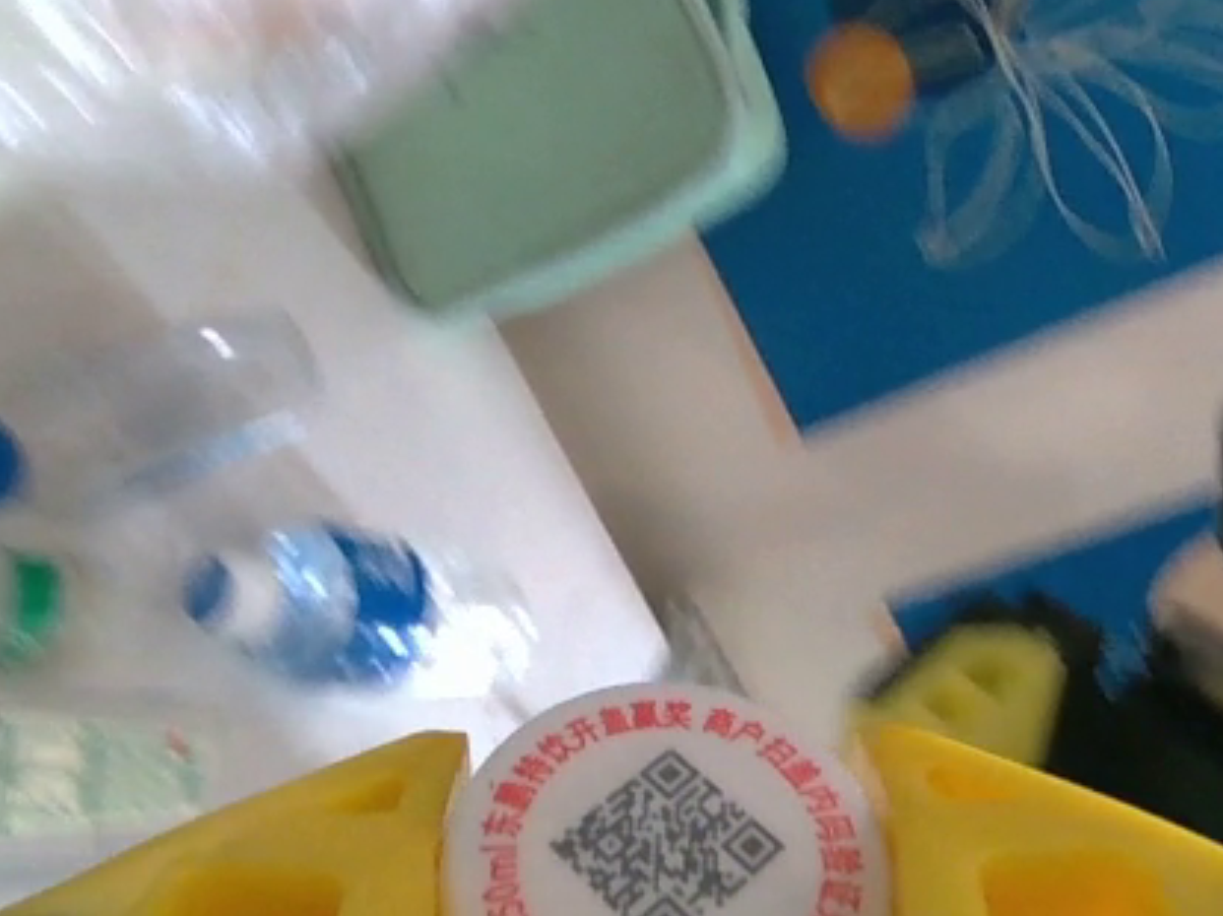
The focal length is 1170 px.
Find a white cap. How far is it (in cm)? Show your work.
Position in the image: (660, 864)
Opposite edges: (447, 879), (887, 879)
Size in pixels = 887 - 447 = 440 px
True size ≈ 2.7 cm
Depth = focal length * true size / size in pixels = 1170 * 2.7 / 440 = 7.2 cm
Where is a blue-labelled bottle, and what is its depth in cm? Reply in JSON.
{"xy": [305, 604], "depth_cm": 43.8}
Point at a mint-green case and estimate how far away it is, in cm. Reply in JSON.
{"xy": [556, 101], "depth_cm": 59.1}
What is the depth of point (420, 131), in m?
0.62
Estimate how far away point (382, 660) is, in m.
0.46
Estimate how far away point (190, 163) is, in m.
0.21
